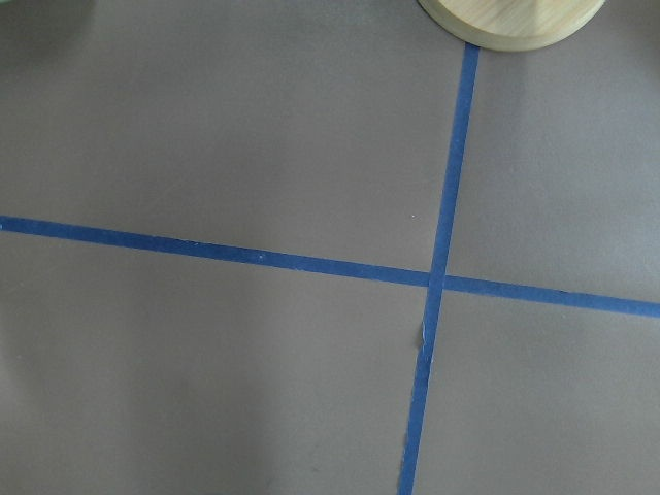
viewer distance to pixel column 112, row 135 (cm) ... 31
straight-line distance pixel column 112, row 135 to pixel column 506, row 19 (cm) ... 26
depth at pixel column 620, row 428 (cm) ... 33
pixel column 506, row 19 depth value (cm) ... 30
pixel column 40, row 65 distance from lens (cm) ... 30
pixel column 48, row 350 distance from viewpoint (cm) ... 31
